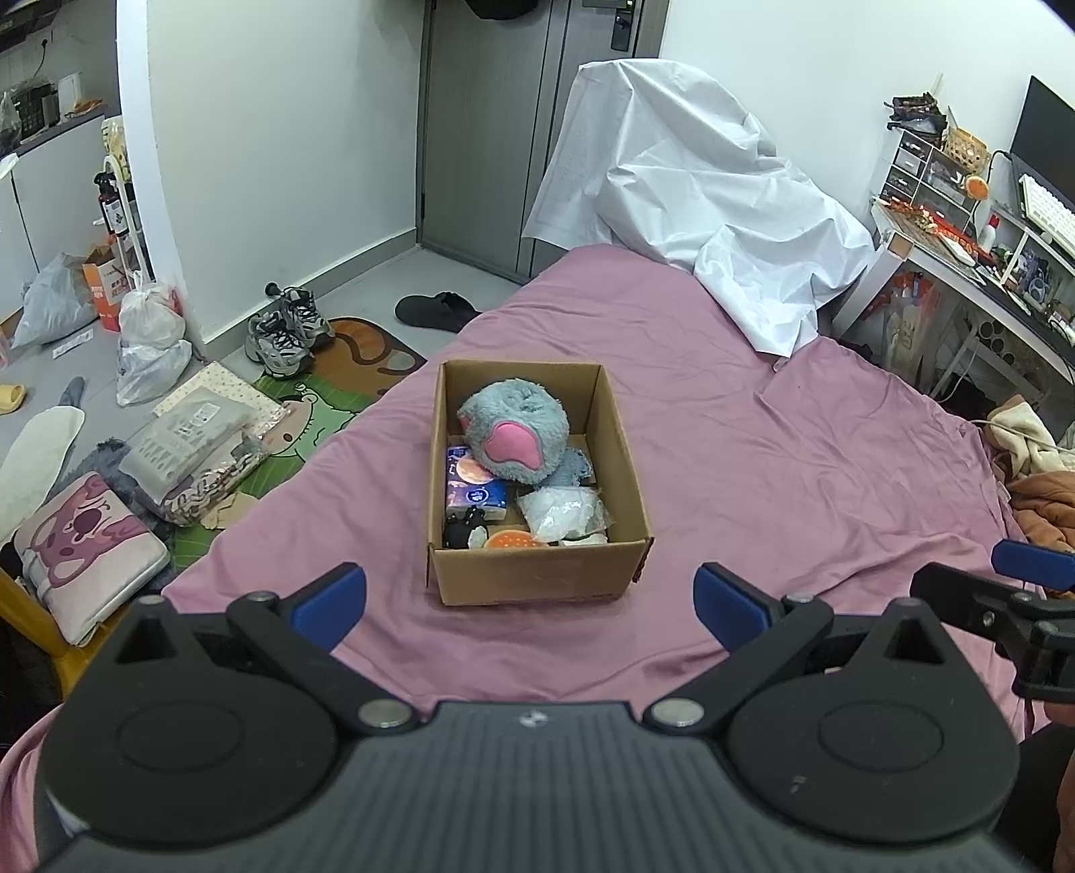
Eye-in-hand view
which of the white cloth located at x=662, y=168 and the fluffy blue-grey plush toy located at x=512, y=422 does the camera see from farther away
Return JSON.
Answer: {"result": "white cloth"}
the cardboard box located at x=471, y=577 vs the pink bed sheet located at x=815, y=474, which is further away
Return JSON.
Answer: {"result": "pink bed sheet"}
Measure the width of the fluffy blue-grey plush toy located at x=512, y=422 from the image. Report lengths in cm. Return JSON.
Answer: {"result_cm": 8.7}
